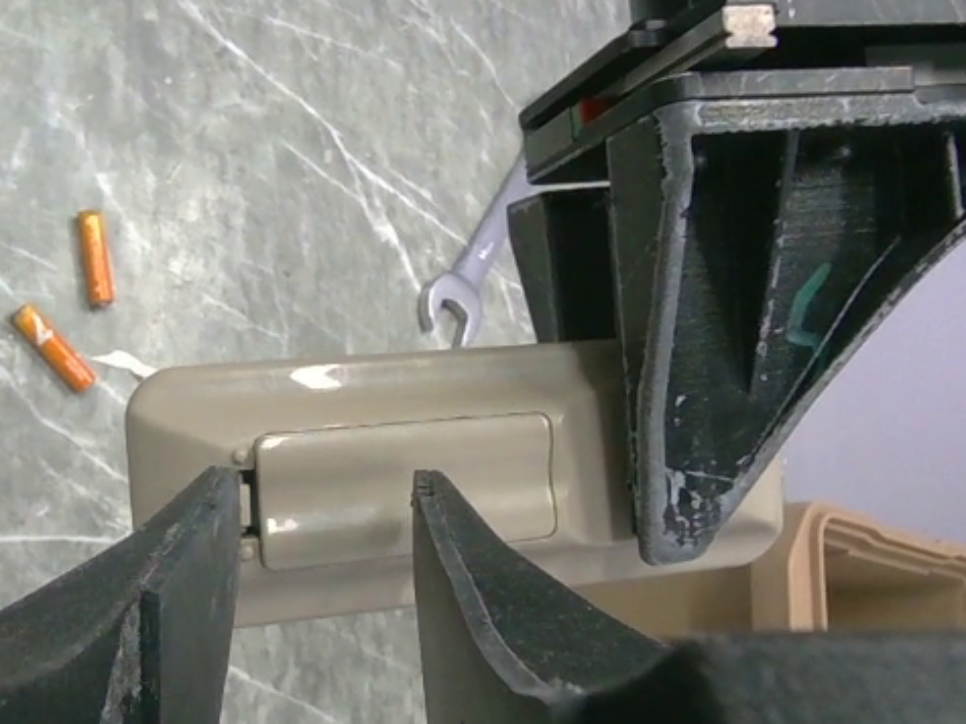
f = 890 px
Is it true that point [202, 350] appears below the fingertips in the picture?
No.
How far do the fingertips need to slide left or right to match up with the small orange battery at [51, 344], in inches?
Something like 5.0 inches left.
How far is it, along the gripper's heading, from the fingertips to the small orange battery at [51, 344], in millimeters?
Around 172 millimeters forward.
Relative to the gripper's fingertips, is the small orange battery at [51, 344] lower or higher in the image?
The small orange battery at [51, 344] is higher in the image.
